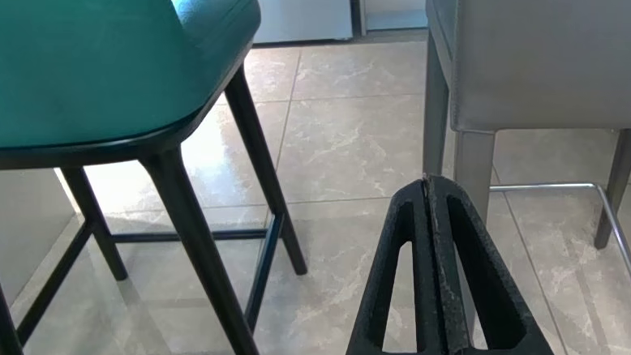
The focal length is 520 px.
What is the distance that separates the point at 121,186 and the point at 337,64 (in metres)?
1.019

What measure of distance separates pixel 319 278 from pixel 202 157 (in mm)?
684

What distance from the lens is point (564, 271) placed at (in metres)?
1.101

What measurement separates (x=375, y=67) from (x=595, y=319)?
4.606ft

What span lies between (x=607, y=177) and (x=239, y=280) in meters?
1.032

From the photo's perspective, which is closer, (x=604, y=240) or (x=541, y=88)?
(x=541, y=88)

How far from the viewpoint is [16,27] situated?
493mm

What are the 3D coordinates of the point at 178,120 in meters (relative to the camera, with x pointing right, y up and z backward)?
(-0.148, 0.062, -0.609)

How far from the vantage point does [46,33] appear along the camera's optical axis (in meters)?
0.498

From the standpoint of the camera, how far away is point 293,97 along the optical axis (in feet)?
6.528

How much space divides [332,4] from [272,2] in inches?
10.13

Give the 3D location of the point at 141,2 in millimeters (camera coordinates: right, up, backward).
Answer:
(-157, 161, -516)

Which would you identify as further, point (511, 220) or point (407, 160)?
point (407, 160)

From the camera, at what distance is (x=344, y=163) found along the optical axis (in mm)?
1583

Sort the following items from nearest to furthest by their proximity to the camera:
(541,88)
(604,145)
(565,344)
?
(541,88) < (565,344) < (604,145)

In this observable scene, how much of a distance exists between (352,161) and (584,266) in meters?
0.728

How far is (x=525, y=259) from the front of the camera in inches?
45.20

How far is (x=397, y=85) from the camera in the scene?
1.987 m

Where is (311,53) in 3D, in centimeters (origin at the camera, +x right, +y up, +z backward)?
(-0.6, 53.7, -232.4)

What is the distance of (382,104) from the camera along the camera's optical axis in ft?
6.151

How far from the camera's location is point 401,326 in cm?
104.1

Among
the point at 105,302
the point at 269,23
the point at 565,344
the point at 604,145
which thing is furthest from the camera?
the point at 269,23
